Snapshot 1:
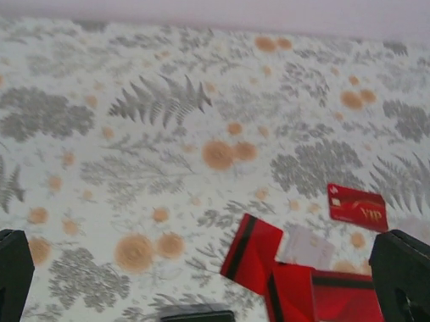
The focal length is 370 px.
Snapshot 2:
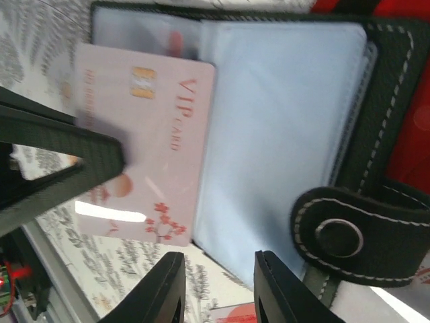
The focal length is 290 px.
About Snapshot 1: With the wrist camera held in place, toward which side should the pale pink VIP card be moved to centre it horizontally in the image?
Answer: Left.
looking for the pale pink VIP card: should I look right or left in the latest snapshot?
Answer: Left.
